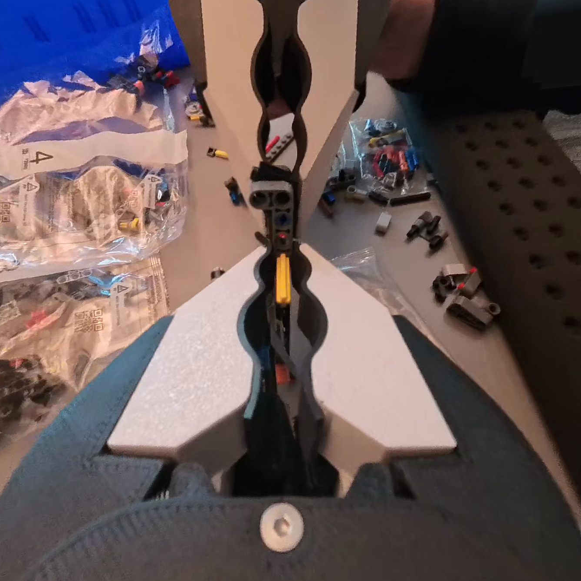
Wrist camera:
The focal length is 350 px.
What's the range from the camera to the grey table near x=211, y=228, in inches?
10.8 inches.
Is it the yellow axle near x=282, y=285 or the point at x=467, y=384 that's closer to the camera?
The point at x=467, y=384.
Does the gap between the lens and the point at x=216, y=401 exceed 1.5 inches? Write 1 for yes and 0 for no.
1
